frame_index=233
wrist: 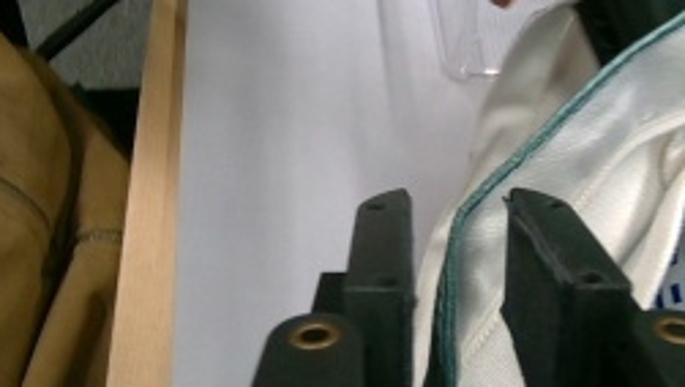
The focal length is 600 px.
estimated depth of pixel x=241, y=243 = 33 centimetres
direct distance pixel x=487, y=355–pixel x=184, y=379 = 21 centimetres
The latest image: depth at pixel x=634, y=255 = 13 centimetres
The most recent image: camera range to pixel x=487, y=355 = 13 centimetres
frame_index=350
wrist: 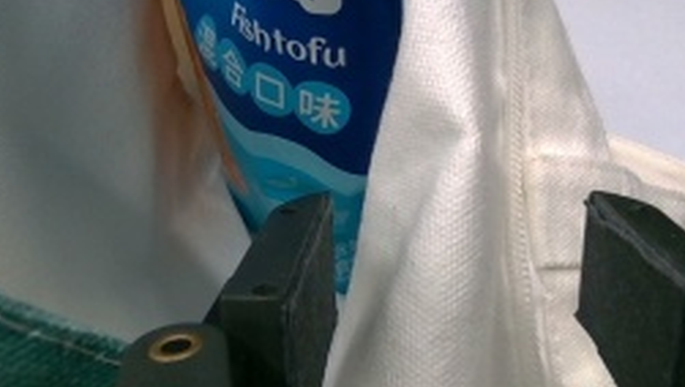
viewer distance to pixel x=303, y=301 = 8 centimetres
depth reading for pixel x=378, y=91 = 15 centimetres
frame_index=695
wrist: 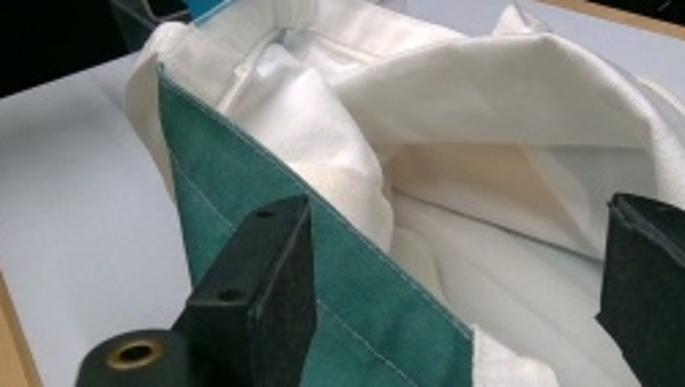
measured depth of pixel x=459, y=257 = 31 centimetres
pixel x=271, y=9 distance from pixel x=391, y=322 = 19 centimetres
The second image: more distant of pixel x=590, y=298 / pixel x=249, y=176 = pixel x=249, y=176
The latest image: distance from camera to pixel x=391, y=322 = 17 centimetres
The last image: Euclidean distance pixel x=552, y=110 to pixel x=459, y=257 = 12 centimetres
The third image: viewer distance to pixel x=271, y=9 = 31 centimetres
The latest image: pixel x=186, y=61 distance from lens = 23 centimetres
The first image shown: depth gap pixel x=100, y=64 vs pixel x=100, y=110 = 71 centimetres
